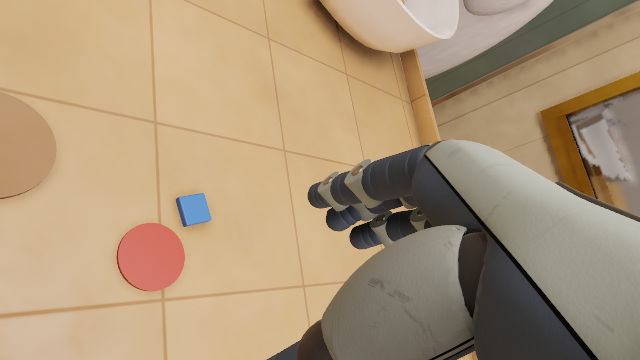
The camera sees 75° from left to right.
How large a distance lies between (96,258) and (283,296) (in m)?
0.231

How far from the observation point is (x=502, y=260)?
0.226 ft

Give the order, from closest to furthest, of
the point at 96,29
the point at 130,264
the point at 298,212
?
the point at 130,264, the point at 96,29, the point at 298,212

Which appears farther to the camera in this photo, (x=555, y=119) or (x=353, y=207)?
(x=555, y=119)

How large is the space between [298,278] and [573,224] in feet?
1.703

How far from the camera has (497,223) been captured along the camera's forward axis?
7.7 centimetres

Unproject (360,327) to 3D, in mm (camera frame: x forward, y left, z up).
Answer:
(82, -8, -29)

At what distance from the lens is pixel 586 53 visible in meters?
1.760

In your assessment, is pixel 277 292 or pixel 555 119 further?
pixel 555 119

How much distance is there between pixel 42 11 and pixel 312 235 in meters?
0.416

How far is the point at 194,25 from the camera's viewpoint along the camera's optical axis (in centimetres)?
57.6

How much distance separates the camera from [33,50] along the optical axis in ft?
1.347

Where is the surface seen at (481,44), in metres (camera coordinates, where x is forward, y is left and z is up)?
(1.396, -0.540, 0.453)

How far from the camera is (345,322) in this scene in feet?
0.279

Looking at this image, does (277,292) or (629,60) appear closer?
(277,292)

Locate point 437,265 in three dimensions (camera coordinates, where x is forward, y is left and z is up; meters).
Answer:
(0.077, -0.022, -0.016)

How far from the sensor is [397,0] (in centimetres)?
71.2

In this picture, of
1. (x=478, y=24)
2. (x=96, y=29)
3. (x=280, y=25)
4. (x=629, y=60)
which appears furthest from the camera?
(x=629, y=60)

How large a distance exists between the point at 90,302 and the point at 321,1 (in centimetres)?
65.1

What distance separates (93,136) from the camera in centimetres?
42.6

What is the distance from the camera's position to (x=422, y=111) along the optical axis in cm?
97.1

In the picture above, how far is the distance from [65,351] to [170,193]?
180mm

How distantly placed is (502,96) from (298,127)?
1626mm
